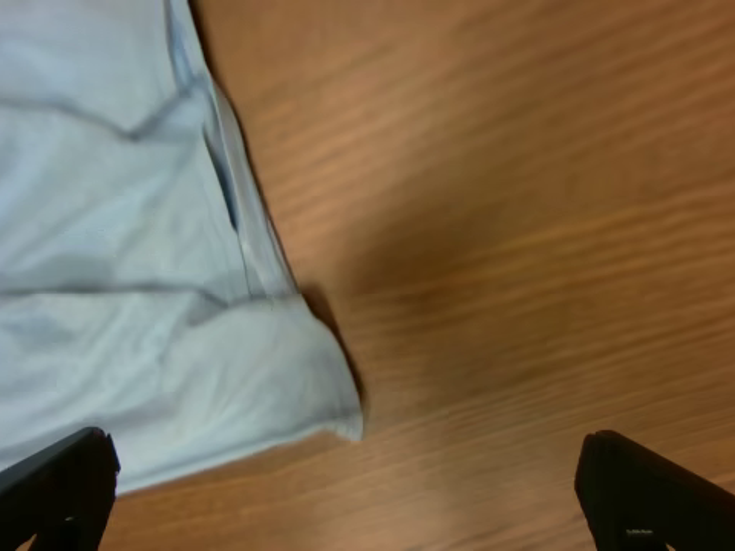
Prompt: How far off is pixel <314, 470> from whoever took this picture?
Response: Approx. 0.299 meters

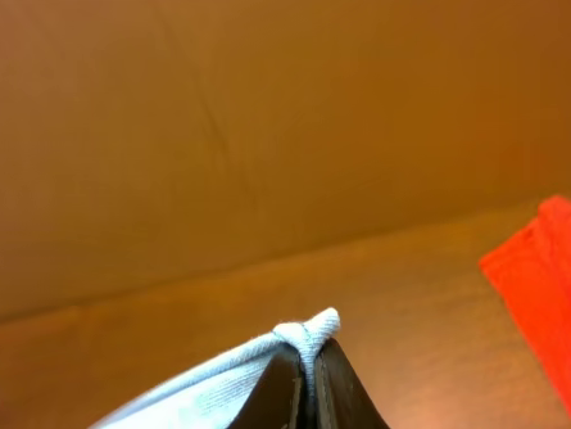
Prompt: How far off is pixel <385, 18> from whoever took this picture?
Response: Approx. 0.488 meters

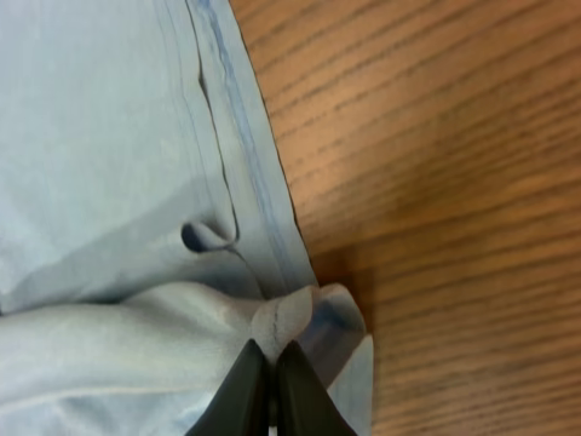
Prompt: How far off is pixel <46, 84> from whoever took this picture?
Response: Approx. 0.186 meters

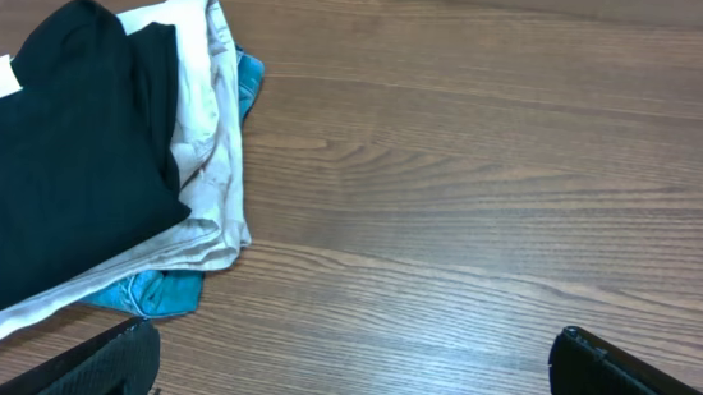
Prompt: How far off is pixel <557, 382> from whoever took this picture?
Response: Approx. 0.093 meters

